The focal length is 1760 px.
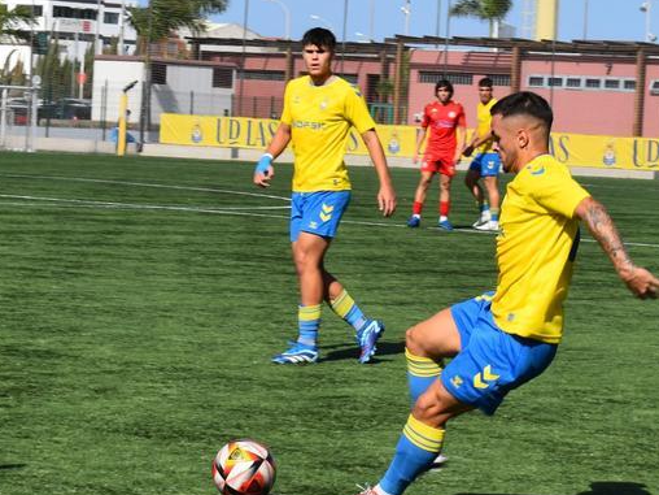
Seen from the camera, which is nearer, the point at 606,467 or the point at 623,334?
the point at 606,467

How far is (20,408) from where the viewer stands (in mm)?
8808

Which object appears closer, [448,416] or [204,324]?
[448,416]

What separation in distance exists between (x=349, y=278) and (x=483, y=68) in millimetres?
53786

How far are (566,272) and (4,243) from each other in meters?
12.2

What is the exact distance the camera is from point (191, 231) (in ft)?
67.7

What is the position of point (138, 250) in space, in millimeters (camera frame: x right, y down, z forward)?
(-1945, 26, 17917)

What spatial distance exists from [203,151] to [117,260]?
39992mm

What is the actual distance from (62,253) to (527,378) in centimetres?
1112

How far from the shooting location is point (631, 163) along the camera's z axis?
177 feet

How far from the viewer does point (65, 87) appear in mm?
66077

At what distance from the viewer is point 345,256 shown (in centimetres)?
1854

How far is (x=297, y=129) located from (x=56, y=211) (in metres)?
12.3

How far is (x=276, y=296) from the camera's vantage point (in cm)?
1451

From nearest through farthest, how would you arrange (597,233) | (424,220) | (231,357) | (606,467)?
(597,233) → (606,467) → (231,357) → (424,220)

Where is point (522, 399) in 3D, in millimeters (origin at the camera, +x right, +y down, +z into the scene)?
(1058, 833, 9694)

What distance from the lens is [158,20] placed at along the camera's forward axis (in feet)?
259

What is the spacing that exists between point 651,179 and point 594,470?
41.9m

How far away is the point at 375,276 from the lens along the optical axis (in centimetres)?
1676

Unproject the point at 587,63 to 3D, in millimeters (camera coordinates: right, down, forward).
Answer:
(9732, -6961, 66384)

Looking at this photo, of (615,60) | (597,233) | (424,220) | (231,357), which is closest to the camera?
(597,233)

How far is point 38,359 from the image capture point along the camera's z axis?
10.5 meters
